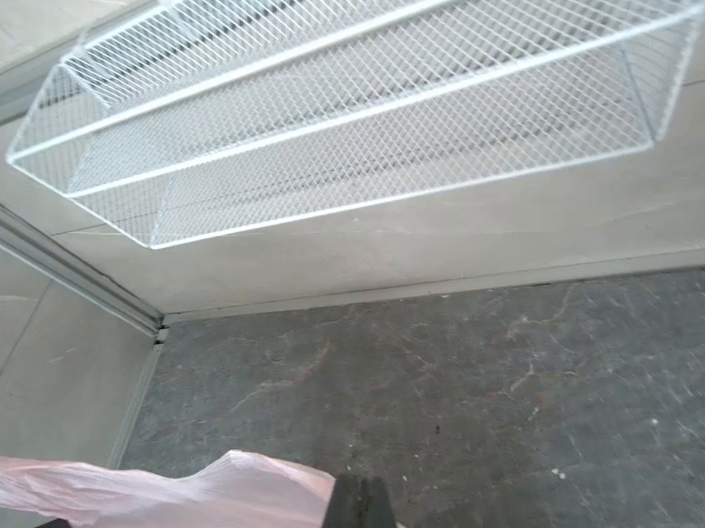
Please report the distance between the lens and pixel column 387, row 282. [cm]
61.9 centimeters
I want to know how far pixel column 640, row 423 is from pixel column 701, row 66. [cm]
31.8 centimeters
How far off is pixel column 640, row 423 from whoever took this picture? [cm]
40.7 centimeters
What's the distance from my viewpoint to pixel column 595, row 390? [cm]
43.8 centimeters
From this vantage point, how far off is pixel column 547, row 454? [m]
0.425 meters
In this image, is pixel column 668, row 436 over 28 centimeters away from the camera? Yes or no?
Yes
